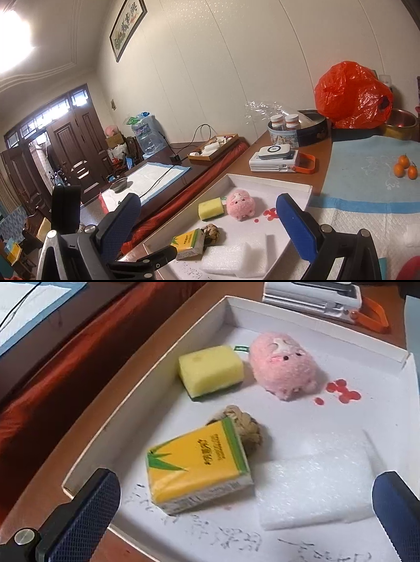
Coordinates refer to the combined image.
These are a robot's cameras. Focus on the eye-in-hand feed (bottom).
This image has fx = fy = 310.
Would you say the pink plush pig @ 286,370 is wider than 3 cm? yep
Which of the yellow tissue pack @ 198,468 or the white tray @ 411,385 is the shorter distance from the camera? yellow tissue pack
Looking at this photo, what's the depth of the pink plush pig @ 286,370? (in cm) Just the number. 29.5
